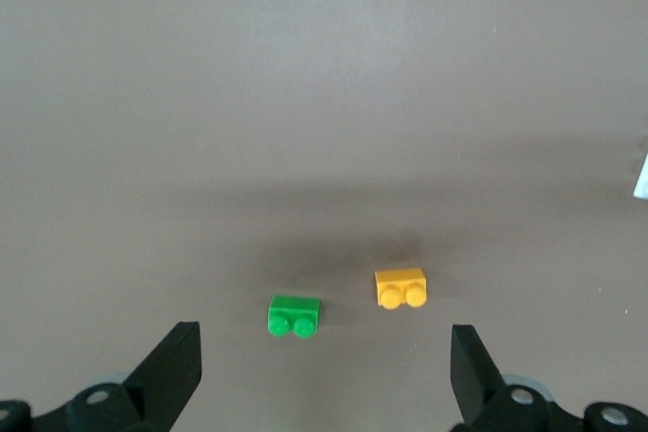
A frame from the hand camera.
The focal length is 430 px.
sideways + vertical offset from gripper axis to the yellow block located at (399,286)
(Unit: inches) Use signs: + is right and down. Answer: (+2.6, +4.5)
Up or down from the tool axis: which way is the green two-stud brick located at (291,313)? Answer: down
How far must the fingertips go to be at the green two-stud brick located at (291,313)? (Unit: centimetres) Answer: 39.7
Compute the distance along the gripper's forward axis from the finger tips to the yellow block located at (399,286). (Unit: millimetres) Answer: 365
